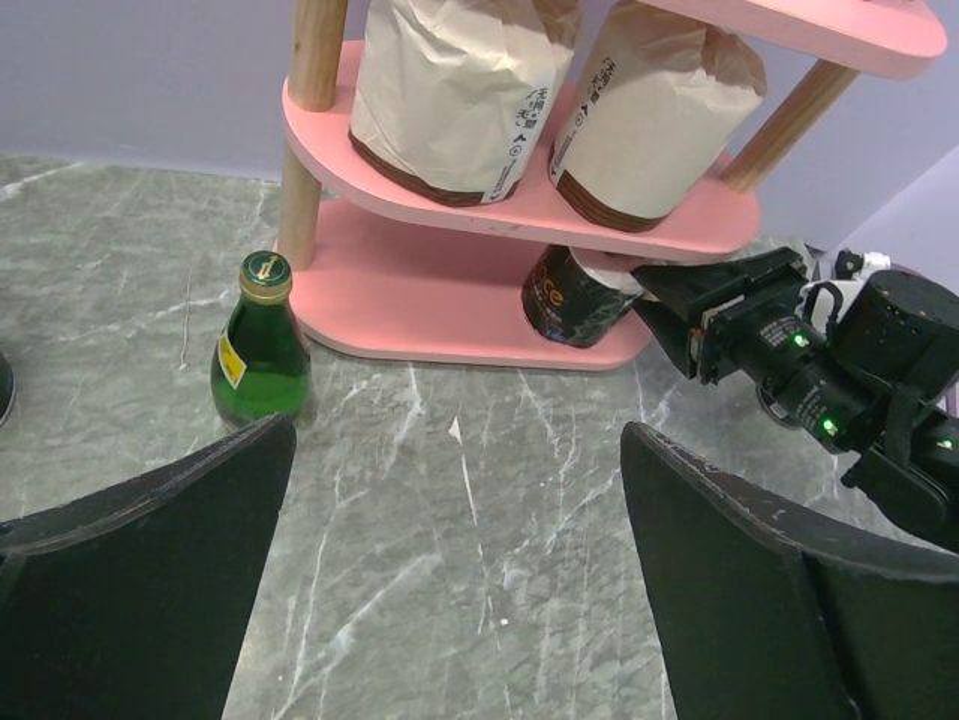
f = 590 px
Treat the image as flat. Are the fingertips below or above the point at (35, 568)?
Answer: above
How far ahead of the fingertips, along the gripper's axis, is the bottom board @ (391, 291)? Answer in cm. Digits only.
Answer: 31
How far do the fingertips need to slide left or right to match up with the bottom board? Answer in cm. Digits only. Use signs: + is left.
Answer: 8
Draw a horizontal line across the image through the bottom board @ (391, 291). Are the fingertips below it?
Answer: yes
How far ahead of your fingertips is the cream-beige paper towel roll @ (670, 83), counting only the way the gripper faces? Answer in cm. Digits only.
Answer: 26
